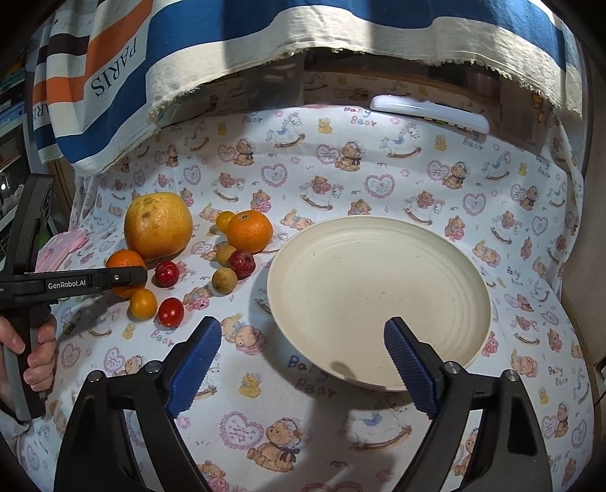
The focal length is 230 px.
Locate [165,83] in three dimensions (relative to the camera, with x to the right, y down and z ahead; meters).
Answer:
(-0.128, -0.160, 0.143)

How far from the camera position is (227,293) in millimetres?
203

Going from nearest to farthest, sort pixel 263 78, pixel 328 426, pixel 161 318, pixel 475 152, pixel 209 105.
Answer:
pixel 328 426, pixel 161 318, pixel 475 152, pixel 263 78, pixel 209 105

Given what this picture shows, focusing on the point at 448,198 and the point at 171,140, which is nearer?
the point at 448,198

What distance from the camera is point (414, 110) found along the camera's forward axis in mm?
190

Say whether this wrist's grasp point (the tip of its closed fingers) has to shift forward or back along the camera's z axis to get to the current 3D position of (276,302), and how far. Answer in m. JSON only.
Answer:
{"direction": "forward", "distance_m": 0.039}

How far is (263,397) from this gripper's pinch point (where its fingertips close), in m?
0.063

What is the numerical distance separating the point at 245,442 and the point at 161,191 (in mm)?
383

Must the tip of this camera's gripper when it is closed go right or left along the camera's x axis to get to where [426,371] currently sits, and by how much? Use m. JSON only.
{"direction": "right", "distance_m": 0.042}

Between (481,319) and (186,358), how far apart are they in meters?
0.202

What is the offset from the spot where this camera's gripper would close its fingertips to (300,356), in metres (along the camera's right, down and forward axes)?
(-0.003, 0.036, 0.027)

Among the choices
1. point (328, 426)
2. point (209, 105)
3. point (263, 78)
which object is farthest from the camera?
point (209, 105)

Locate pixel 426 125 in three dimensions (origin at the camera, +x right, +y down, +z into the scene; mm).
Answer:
(134, -141, 198)

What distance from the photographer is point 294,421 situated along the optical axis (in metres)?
0.118

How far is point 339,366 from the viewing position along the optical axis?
142 mm

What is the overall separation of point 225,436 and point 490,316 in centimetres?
20.9

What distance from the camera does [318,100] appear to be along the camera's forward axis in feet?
0.968

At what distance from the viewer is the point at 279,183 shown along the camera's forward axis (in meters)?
0.289

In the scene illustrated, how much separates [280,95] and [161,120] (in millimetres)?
191

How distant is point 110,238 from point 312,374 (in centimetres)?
39.0

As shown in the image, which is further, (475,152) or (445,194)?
(445,194)

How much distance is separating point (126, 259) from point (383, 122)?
0.991 feet

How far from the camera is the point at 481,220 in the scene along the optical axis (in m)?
0.239

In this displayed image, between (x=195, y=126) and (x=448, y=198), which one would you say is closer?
(x=448, y=198)

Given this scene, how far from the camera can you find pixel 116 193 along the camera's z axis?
34.7cm

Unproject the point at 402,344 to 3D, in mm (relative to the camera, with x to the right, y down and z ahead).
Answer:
(42, 38, 88)

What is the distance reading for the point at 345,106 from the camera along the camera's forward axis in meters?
0.223
